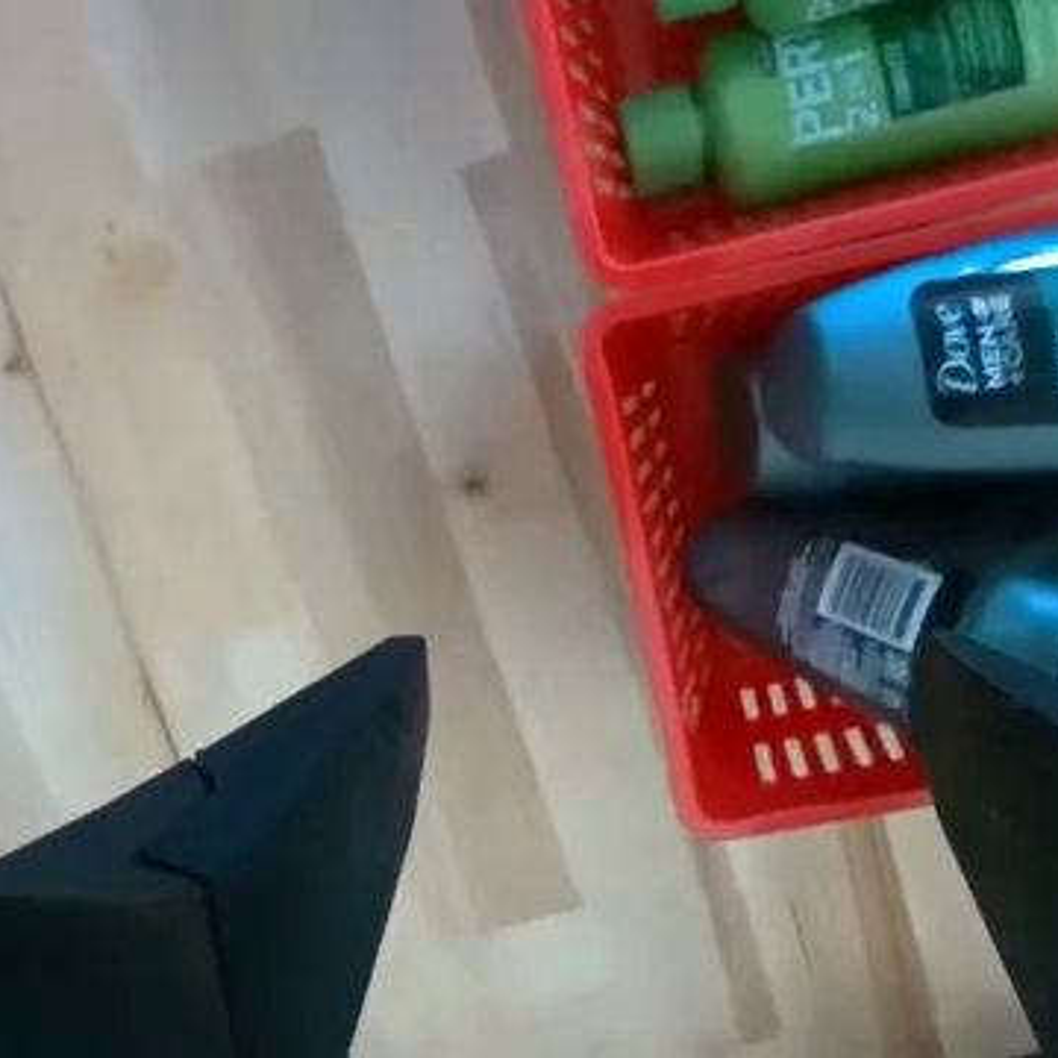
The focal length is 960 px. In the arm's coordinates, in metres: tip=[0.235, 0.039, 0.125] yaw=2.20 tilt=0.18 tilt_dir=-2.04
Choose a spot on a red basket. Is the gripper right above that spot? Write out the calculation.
Red basket: pixel (677, 662)
Where the gripper would land: (687, 501)
Gap right in the image ≈ -0.002 m
Gap up in the image ≈ -0.028 m
Image right, in the arm's axes = (cos(yaw), sin(yaw)) = (cos(2.20), sin(2.20)) = (-0.589, 0.808)
Image up, in the arm's axes = (-sin(yaw), cos(yaw)) = (-0.808, -0.589)
Move = gap right × image right + gap up × image up = -0.002 × (-0.589, 0.808) + (-0.028) × (-0.808, -0.589) = (0.024, 0.015) m
New position = tip + move = (0.235, 0.039) + (0.024, 0.015) = (0.259, 0.054) m
Distance to move = √(0.024² + 0.015²) = 0.028 m
Lined up (within 0.02 m)? 0.028 ≥ 0.02, so no
